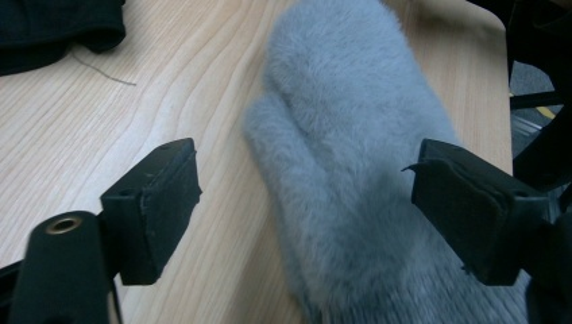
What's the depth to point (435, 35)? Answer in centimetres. 27.5
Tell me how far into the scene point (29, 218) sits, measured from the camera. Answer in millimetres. 143
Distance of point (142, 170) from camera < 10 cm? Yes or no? Yes.
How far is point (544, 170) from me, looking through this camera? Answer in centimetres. 34.2
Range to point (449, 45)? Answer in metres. 0.273
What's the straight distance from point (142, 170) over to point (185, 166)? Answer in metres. 0.013
